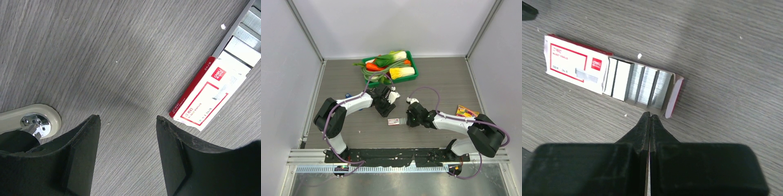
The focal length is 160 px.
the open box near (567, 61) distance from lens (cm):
15.2
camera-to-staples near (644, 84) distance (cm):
14.7
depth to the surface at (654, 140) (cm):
8.4
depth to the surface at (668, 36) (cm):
13.2
